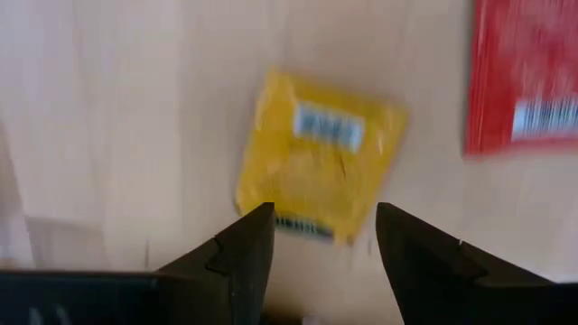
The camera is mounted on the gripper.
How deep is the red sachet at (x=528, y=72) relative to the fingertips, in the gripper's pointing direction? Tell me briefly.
About 33mm along the axis.

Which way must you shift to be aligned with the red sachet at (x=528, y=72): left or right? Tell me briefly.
Hmm, right.

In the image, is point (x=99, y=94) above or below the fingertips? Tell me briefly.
In the image, point (x=99, y=94) is above the fingertips.

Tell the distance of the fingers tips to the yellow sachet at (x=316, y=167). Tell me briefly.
The fingertips are 38mm from the yellow sachet at (x=316, y=167).

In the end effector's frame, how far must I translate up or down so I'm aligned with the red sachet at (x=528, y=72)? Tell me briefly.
Shift 50mm up.

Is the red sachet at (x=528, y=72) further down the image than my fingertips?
No.

